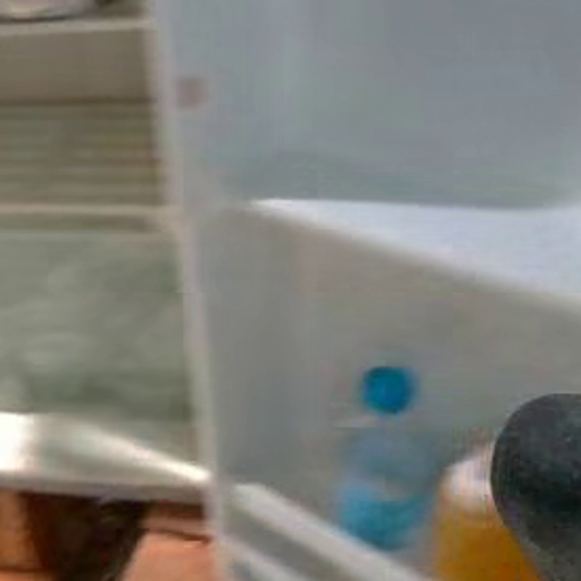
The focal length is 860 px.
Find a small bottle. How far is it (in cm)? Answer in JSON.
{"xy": [386, 483], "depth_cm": 52.9}
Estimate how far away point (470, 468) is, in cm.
50.8
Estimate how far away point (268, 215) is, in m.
0.455
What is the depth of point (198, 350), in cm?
53.6
